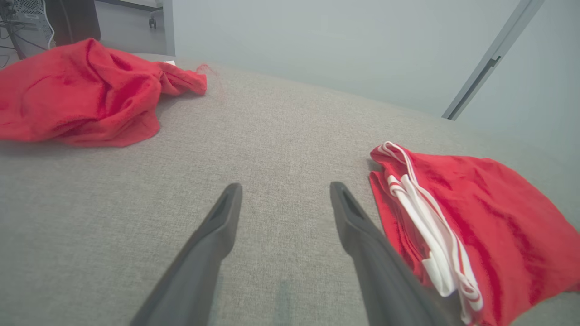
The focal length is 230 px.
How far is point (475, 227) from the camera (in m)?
0.188
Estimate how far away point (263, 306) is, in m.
0.146
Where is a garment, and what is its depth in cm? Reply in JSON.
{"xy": [81, 91], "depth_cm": 18.1}
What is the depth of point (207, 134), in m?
0.245
